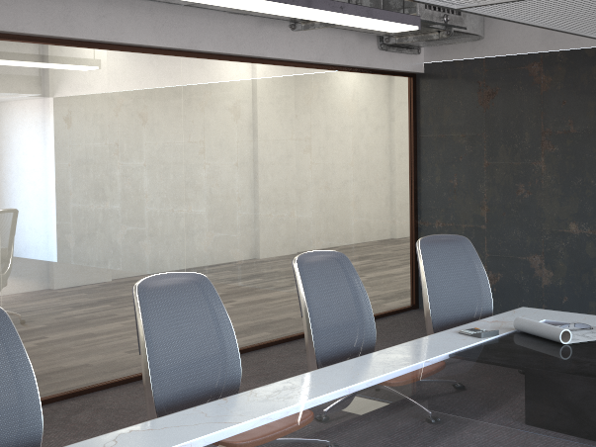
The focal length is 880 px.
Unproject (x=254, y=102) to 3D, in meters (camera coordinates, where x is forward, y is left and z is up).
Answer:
(7.27, 0.36, 1.01)

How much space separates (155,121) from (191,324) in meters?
3.21

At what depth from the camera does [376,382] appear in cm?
350

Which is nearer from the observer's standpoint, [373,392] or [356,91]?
[373,392]

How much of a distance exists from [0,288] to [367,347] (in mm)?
2568

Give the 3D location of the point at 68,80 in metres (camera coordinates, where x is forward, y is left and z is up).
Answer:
(5.92, 1.56, 0.97)

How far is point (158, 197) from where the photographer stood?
6.55 meters

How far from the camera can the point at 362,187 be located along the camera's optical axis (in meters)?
8.42

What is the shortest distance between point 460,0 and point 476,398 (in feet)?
5.63

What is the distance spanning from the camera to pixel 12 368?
297cm

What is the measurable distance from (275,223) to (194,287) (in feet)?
12.7

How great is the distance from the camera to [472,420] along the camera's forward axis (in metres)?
2.99

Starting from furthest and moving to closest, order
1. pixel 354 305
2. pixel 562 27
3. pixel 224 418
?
1. pixel 562 27
2. pixel 354 305
3. pixel 224 418

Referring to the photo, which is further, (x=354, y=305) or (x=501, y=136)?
(x=501, y=136)

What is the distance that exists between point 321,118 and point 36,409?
5.30m

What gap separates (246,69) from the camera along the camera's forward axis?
23.6ft

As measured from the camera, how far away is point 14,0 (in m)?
5.44

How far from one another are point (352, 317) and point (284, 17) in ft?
10.1

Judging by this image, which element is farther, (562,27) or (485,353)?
(562,27)

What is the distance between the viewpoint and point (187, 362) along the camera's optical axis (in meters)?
3.51

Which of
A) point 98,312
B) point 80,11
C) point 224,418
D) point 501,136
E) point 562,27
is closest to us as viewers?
point 224,418

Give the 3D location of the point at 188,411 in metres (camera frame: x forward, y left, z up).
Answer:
(3.13, 0.39, -0.66)

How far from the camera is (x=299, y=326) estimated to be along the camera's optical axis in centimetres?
783
